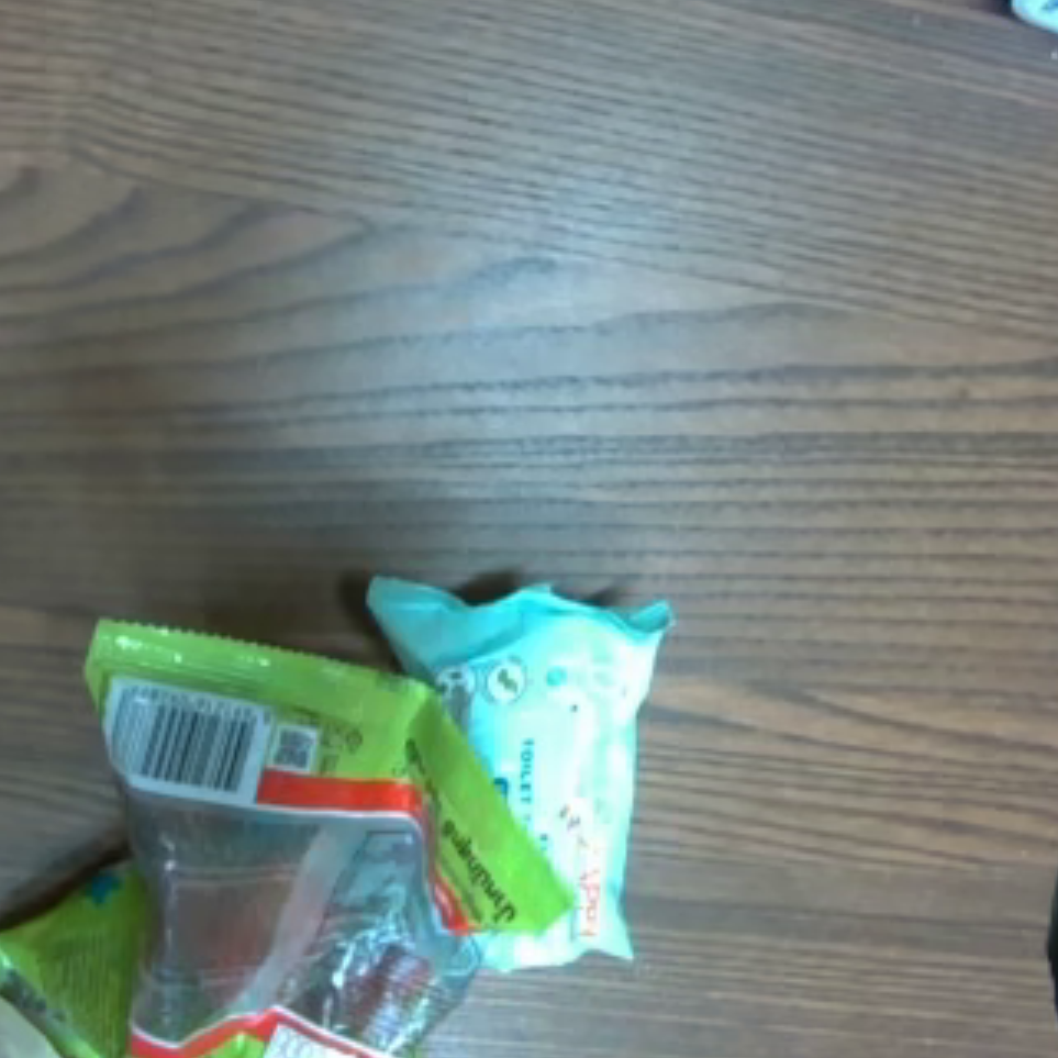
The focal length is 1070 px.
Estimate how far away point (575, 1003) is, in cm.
34.4
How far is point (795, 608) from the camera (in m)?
0.339
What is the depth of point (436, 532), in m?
0.320
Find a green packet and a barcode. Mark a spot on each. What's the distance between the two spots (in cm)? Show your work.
Green packet: pixel (331, 852), depth ≈ 25.9 cm
Barcode: pixel (186, 736), depth ≈ 24.4 cm
Gap in the image plane ≈ 4.4 cm
Depth gap = 25.9 − 24.4 = 1.5 cm
Straight-line distance = √(gap in the image plane² + depth gap²) = √(4.4² + 1.5²) = 4.6 cm
